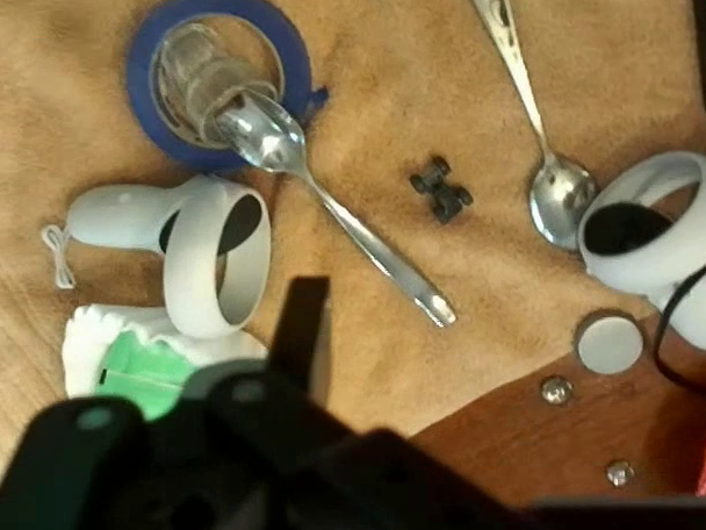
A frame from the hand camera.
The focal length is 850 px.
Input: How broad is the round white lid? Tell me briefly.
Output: My estimate is 4.4 cm.
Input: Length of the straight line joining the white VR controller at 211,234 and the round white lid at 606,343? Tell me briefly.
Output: They're about 26.4 cm apart.
